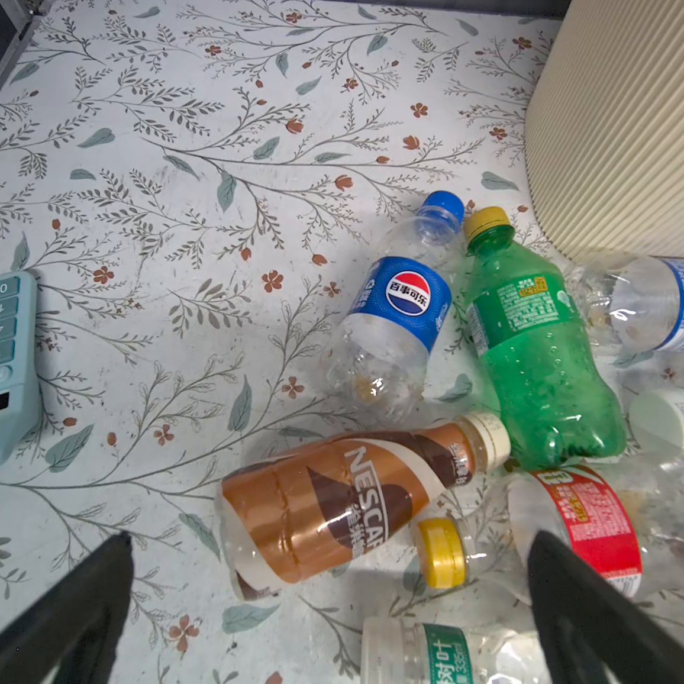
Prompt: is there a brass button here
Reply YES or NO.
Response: NO

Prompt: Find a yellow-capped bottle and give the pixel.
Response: x=439, y=551

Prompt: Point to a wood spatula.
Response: not in the image

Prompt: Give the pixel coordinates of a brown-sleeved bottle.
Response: x=337, y=502

